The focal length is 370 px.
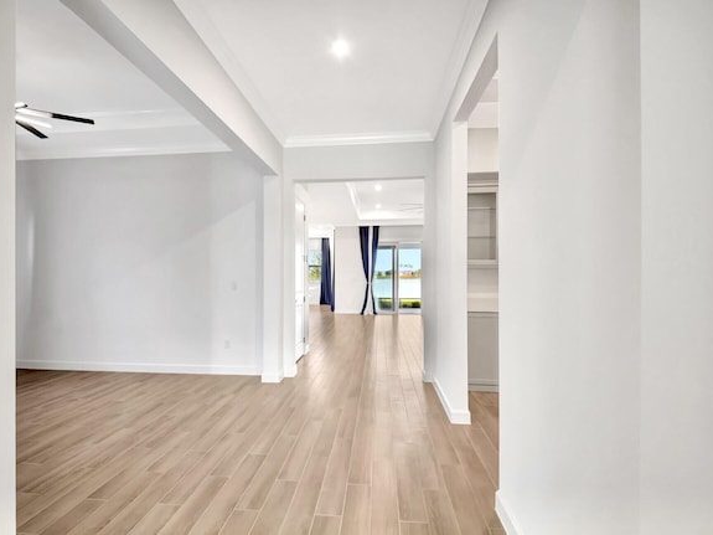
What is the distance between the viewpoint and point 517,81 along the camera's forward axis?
1647mm

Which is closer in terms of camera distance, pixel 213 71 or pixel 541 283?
pixel 541 283

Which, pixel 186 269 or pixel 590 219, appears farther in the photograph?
pixel 186 269

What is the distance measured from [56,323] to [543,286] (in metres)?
5.65

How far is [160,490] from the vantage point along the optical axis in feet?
6.72

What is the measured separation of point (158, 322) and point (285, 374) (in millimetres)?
1770

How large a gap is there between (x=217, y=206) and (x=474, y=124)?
10.4ft

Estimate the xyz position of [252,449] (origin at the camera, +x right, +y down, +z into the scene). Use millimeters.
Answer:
(-742, 1292, 2564)

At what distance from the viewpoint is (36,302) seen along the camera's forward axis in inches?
182

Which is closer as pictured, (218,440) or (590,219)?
(590,219)

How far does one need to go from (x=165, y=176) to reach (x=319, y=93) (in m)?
2.45

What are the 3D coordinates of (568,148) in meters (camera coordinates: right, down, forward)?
(0.68, -0.39, 1.21)

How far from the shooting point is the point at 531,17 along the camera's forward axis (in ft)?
4.92

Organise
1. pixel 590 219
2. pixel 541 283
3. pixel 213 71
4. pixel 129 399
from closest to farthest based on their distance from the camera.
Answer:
1. pixel 590 219
2. pixel 541 283
3. pixel 213 71
4. pixel 129 399

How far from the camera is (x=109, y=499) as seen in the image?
6.45ft

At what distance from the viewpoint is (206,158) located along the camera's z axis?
14.8 ft

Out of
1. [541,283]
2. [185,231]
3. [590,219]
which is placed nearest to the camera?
[590,219]

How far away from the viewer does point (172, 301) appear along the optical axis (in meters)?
4.54

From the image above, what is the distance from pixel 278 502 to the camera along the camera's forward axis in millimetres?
1973

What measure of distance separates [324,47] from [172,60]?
1092mm

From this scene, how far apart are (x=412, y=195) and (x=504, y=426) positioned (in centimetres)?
651

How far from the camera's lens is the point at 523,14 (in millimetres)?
1566

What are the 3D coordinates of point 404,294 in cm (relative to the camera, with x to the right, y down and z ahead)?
(151, 86, 1165)
